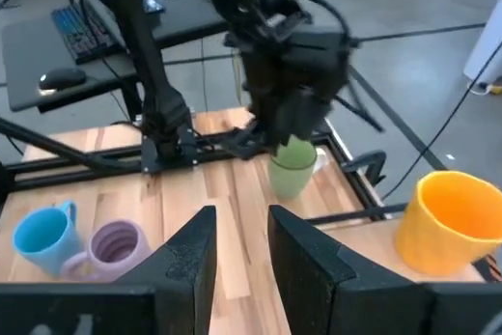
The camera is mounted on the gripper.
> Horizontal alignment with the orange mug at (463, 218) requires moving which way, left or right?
right
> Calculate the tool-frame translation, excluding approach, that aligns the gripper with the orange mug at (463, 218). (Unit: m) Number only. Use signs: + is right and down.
0.272, 0.128
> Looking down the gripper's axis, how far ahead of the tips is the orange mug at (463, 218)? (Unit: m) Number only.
0.213
